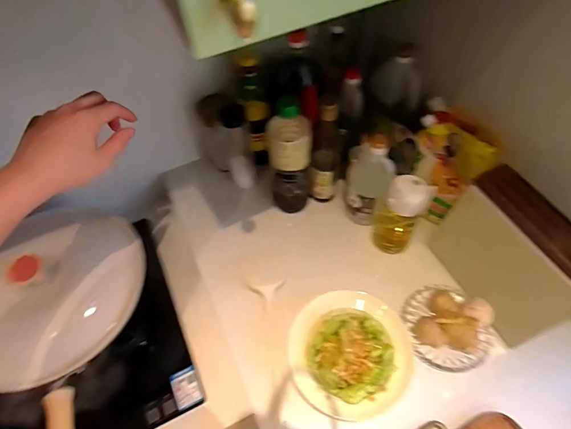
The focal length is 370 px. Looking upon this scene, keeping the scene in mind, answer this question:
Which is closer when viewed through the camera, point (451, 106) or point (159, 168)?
point (451, 106)

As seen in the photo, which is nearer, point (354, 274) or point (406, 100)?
point (406, 100)

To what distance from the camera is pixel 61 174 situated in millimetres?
389

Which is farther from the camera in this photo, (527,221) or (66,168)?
(527,221)

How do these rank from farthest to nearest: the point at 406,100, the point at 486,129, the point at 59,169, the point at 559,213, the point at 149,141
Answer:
the point at 149,141, the point at 406,100, the point at 486,129, the point at 559,213, the point at 59,169

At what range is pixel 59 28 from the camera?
635 millimetres

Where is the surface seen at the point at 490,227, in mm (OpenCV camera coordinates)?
(330, 21, 591)

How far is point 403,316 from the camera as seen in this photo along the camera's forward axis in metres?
0.653

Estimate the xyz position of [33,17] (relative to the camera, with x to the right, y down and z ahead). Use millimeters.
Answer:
(-399, -311, 581)

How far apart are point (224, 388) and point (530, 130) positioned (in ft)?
2.244

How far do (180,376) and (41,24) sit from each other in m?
0.651

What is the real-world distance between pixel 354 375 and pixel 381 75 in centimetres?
54.3

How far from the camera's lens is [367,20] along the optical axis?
70.9 cm

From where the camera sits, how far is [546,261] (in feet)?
1.724

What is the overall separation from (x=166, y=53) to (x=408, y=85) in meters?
0.547

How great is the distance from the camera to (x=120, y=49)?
76.5cm

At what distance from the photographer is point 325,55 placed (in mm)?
730

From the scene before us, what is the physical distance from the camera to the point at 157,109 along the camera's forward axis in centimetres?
90.1

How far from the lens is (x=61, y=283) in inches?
24.01

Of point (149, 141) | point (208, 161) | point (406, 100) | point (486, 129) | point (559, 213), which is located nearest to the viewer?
point (559, 213)

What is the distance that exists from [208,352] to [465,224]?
53.8cm

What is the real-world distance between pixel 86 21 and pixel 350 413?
813 millimetres

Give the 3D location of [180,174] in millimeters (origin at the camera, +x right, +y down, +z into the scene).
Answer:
(-246, -95, 866)
